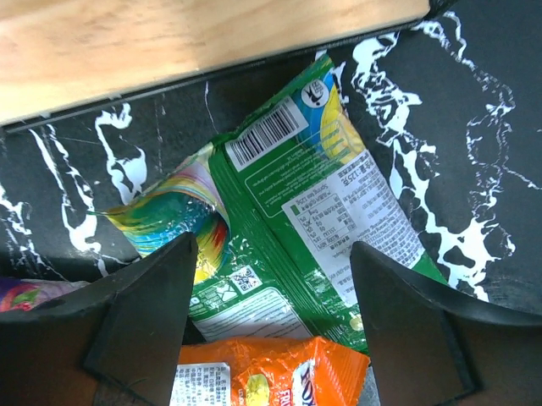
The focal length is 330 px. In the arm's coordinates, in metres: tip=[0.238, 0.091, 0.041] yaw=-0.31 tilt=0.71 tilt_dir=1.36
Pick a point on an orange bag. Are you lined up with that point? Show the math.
Orange bag: pixel (247, 371)
Going straight down, the gripper lands at: (270, 249)
Error right in the picture ≈ -0.010 m
Error up in the picture ≈ -0.055 m
Picture right, in the arm's axes = (cos(yaw), sin(yaw)) = (cos(-0.31), sin(-0.31)) = (0.952, -0.305)
Picture up, in the arm's axes = (-sin(yaw), cos(yaw)) = (0.305, 0.952)
Move = error right × picture right + error up × picture up = -0.010 × (0.952, -0.305) + (-0.055) × (0.305, 0.952) = (-0.026, -0.049) m
Target = tip + move = (0.238, 0.091) + (-0.026, -0.049) = (0.212, 0.042) m
Distance to move = √((-0.026)² + (-0.049)²) = 0.055 m
Lined up (within 0.02 m)? 0.055 ≥ 0.02, so no
